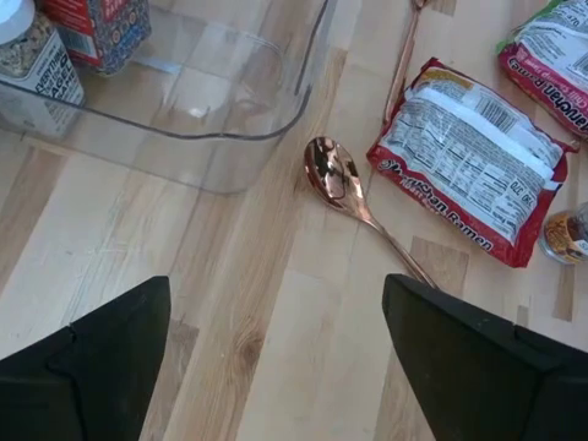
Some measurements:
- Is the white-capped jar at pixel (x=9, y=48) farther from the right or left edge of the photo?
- Right
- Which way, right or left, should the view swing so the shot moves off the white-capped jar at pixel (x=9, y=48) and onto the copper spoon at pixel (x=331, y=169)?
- Right
